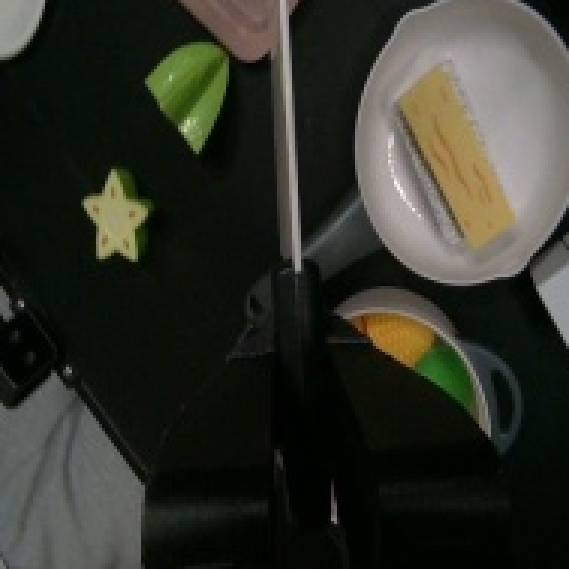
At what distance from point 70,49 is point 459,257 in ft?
0.941

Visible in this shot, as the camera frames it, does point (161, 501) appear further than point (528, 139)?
No

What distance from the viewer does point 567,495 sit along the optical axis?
0.992ft

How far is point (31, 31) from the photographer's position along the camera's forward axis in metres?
0.335

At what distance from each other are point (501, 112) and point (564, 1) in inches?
2.01

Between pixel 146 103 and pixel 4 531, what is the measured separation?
471mm

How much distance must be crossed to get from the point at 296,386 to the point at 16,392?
0.327 m

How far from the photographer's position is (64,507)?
0.569 meters

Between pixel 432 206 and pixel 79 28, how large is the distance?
0.259 meters

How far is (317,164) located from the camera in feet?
0.991

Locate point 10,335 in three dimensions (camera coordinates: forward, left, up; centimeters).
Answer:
(36.7, 21.6, -3.0)

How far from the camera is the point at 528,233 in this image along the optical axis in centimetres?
26.0

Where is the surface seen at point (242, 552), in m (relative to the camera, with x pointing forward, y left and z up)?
(0.071, 0.006, -0.030)

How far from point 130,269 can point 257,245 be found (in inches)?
4.12

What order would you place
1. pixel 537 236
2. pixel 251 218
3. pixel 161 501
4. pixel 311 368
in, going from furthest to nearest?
pixel 251 218
pixel 537 236
pixel 311 368
pixel 161 501

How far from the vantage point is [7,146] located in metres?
0.368

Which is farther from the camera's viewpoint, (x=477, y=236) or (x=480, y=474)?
(x=477, y=236)

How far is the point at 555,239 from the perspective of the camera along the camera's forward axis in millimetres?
272

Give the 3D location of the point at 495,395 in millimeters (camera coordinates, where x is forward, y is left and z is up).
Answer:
(262, -116, -46)

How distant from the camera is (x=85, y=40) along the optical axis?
330 mm

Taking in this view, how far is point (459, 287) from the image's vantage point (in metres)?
0.295

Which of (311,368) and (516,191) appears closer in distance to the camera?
(311,368)

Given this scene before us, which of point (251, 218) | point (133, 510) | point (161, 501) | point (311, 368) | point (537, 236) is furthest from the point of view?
point (133, 510)
